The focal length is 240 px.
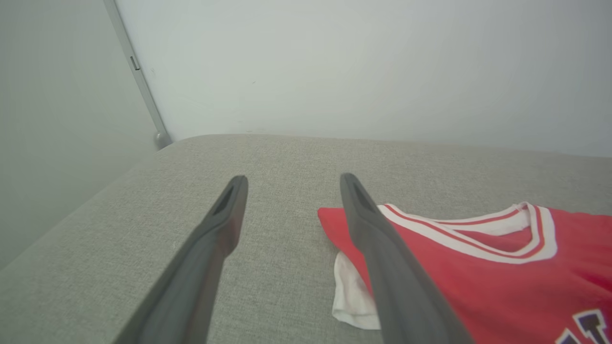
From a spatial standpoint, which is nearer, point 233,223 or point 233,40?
point 233,223

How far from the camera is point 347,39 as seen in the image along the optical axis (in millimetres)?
487

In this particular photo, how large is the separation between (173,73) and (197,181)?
47.1 cm

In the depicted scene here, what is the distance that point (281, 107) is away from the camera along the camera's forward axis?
0.61 m

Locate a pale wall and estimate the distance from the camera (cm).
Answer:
(359, 72), 51.6 cm

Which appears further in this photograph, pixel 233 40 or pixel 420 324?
pixel 233 40

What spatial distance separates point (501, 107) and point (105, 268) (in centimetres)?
69.5

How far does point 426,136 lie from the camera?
55.5 centimetres

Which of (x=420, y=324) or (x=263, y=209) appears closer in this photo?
(x=420, y=324)

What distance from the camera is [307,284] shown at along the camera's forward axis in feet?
0.59

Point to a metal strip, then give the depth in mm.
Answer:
(138, 76), 635 mm

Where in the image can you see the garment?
[477, 267]

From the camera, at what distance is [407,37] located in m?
0.46

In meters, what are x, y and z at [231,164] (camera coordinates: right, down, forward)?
(-0.104, 0.000, 0.337)

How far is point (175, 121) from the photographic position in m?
0.72

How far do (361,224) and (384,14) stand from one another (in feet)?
1.65

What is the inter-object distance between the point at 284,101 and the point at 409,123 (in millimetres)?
306

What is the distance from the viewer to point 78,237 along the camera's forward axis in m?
0.24

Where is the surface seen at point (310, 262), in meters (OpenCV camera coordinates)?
(0.005, 0.082, 0.194)

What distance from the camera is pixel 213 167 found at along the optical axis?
331 millimetres
